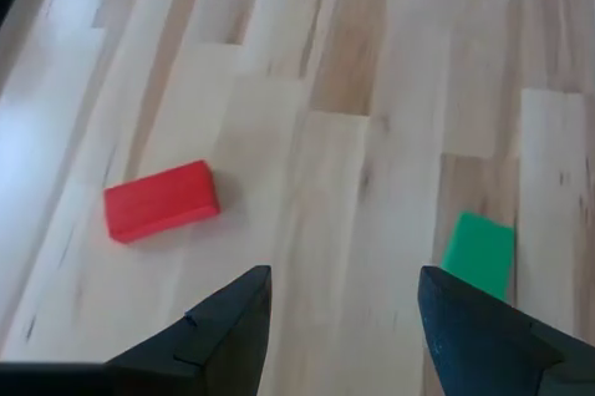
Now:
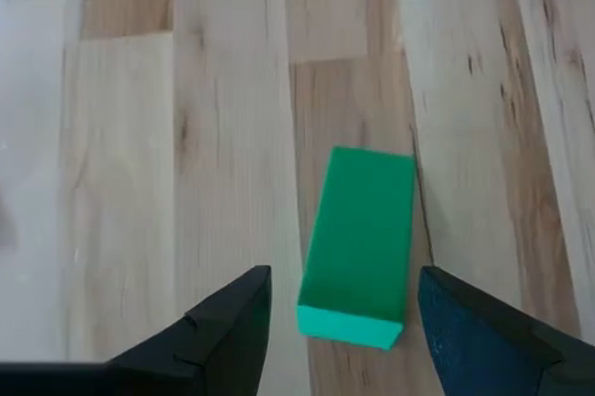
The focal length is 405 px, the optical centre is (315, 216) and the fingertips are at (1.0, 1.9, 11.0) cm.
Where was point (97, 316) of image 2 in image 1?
[292, 282]
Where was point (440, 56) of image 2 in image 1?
[542, 169]
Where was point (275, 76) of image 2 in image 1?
[431, 159]
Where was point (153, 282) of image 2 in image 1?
[332, 269]
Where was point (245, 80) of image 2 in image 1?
[411, 157]
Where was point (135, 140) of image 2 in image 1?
[334, 179]
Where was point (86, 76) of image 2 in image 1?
[309, 132]
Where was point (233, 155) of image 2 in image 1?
[396, 202]
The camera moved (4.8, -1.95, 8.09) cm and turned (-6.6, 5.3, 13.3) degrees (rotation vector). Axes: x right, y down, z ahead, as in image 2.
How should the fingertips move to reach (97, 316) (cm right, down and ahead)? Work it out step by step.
In image 1: (292, 282)
Lens distortion: small
With the camera's turn undone = (292, 282) rotated by (6.6, -5.3, -13.3) degrees = (265, 243)
Disparity in x = 265 - 97 = 168 px
Pixels from centre = 265 - 315 = -50 px
Depth = (focal length × move right - pixels from centre × move ahead) / disparity = (405 × 4.8 - (-50) × 8.09) / 168 = (1944 - (-404.5)) / 168 = 2348.5 / 168 = 14.0 cm
Right of the camera = (x - centre x) × depth / focal length = (97 - 315) × 14.0 / 405 = -7.5 cm
Down from the camera = (y - centre y) × depth / focal length = (316 - 216) × 14.0 / 405 = 3.5 cm
Offset = (right, down, depth) - fingertips = (-7.5, 3.5, 14.0) - (1.0, 1.9, 11.0) = (-8.5, 1.6, 3.0) cm
Would closing now pinch that exact spot? no
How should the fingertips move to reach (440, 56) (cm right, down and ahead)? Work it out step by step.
In image 1: (542, 169)
Lens distortion: small
With the camera's turn undone = (542, 169) rotated by (6.6, -5.3, -13.3) degrees = (479, 78)
Disparity in x = 479 - 440 = 39 px
Pixels from centre = 479 - 315 = 164 px
Depth = (focal length × move right - pixels from centre × move ahead) / disparity = (405 × 4.8 - 164 × 8.09) / 39 = (1944 - 1326.76) / 39 = 617.24 / 39 = 15.8 cm
Right of the camera = (x - centre x) × depth / focal length = (440 - 315) × 15.8 / 405 = 4.9 cm
Down from the camera = (y - centre y) × depth / focal length = (56 - 216) × 15.8 / 405 = -6.2 cm
Offset = (right, down, depth) - fingertips = (4.9, -6.2, 15.8) - (1.0, 1.9, 11.0) = (3.9, -8.1, 4.8) cm
Would closing now pinch that exact spot? no
